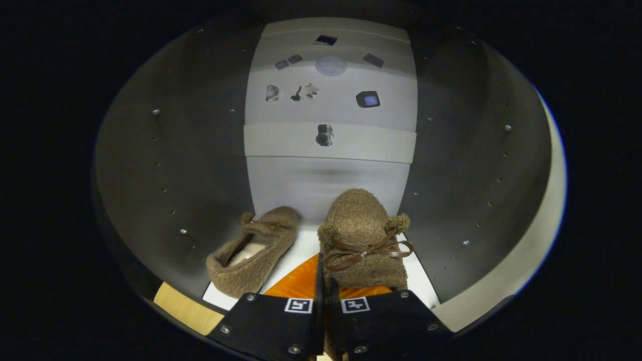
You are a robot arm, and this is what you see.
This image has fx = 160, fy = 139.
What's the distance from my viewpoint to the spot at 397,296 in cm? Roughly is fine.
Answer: 6cm
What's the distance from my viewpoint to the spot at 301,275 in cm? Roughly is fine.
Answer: 10cm
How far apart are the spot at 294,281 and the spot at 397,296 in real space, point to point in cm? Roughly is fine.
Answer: 7cm
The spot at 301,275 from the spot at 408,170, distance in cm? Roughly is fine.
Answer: 27cm
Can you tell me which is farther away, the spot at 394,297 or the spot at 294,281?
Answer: the spot at 294,281
